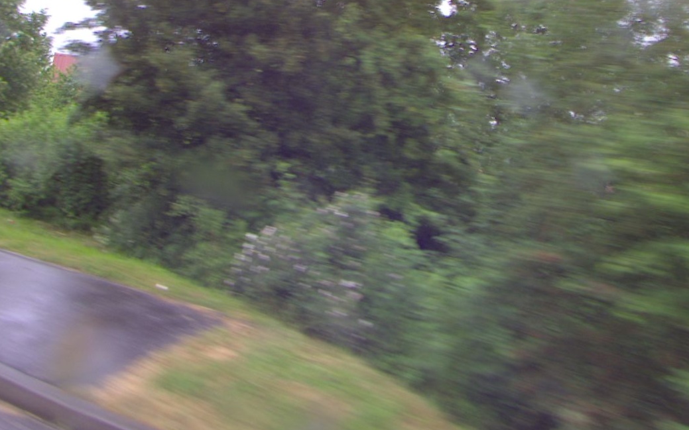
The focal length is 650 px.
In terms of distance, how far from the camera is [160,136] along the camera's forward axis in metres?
10.2

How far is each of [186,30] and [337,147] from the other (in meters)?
3.48

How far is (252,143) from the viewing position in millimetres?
9599

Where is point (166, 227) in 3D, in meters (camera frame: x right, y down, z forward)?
(-3.01, 0.20, 11.02)

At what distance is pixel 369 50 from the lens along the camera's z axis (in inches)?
409

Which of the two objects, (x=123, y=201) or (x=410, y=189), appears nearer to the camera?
(x=410, y=189)

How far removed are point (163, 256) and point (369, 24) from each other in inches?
218

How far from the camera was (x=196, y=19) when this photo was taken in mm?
9983

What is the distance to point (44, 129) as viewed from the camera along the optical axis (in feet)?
41.9

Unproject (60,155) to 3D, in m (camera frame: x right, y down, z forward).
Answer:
(-5.34, -1.07, 12.04)

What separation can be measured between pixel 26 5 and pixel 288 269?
17.1 meters

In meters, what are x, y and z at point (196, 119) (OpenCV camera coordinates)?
(-2.07, -1.28, 8.99)

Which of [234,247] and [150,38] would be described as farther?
[150,38]

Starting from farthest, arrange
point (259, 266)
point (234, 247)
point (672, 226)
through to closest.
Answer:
point (234, 247)
point (259, 266)
point (672, 226)

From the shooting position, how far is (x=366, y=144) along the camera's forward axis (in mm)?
11396

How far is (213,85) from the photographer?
8.91 m

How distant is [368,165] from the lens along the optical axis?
10941 mm

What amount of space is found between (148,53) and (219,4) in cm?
131

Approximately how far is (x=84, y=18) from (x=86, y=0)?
143cm

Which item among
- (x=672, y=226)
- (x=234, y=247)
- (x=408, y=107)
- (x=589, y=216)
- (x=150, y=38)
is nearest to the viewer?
(x=672, y=226)

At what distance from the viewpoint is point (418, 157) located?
13.1 meters

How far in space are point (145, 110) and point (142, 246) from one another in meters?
2.35

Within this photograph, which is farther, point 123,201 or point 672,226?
point 123,201
